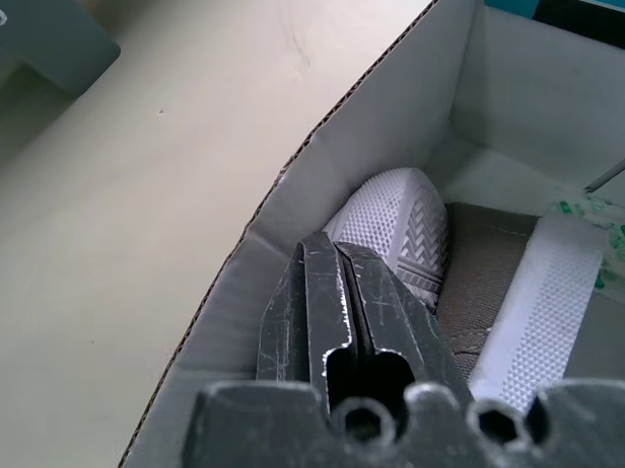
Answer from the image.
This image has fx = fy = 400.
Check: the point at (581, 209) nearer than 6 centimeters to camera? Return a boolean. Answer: false
